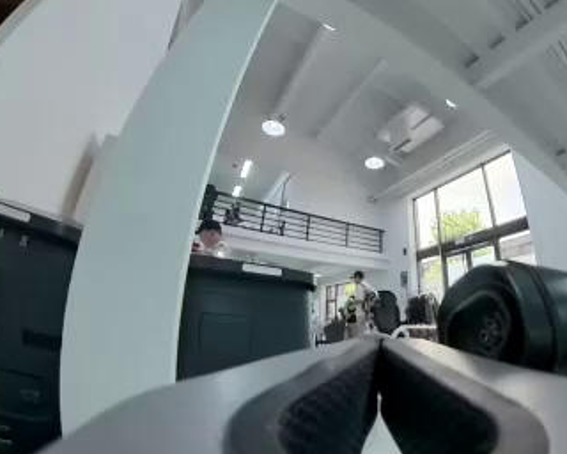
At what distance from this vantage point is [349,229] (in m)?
7.062

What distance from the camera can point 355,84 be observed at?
15.789 ft

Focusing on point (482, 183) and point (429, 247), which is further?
point (429, 247)

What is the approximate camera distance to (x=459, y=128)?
4.639 m

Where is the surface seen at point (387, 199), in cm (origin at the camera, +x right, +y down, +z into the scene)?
(290.8, -78.3, 716.7)

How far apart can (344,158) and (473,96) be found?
583.8cm

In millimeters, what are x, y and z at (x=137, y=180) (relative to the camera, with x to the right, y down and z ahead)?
(-297, -89, 539)

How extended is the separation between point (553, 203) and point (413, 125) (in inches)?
127.12

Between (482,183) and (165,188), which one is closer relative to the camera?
(165,188)

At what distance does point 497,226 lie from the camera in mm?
4250

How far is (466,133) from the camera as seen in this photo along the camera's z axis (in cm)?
445.5

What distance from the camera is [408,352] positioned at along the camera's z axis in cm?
8.7

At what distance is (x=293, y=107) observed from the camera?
5.850m

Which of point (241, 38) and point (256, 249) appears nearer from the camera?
point (241, 38)

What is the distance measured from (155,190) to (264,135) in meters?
6.267

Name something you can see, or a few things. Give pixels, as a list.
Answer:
- hair dryer [551,316]

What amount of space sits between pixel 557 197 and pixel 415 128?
319.2 cm

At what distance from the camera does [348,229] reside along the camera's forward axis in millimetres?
7035
